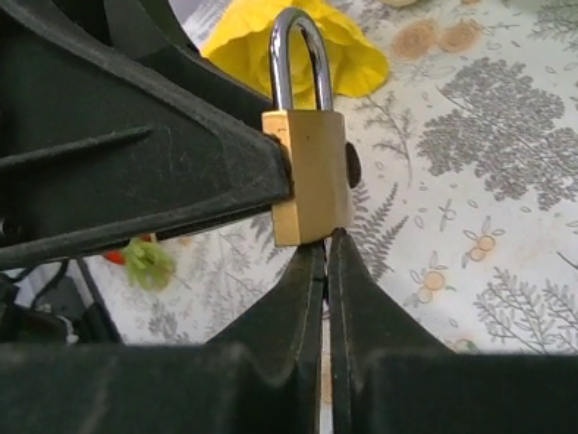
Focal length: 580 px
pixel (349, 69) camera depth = 44 cm
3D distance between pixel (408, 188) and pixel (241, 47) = 16 cm
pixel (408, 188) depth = 37 cm
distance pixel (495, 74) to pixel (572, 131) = 7 cm
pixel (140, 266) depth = 50 cm
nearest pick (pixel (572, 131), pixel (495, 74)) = pixel (572, 131)
